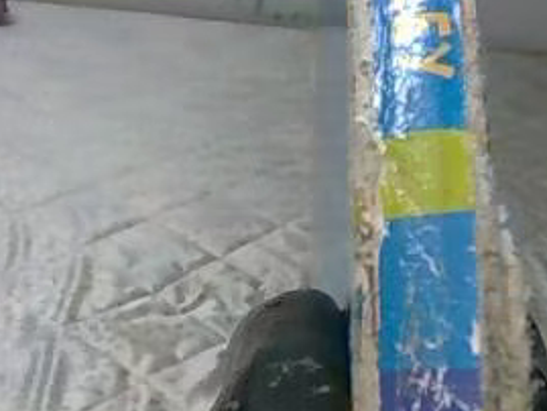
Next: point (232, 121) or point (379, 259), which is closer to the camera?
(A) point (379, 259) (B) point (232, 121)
A
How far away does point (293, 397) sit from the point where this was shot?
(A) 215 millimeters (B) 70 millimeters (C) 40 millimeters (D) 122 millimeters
B
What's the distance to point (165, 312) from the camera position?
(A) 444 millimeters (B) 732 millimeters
B
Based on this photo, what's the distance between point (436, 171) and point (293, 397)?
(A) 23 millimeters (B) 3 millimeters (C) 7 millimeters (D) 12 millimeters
A
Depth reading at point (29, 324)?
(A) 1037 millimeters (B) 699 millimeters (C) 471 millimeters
B
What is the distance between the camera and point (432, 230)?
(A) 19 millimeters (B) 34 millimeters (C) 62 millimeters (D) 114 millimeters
C
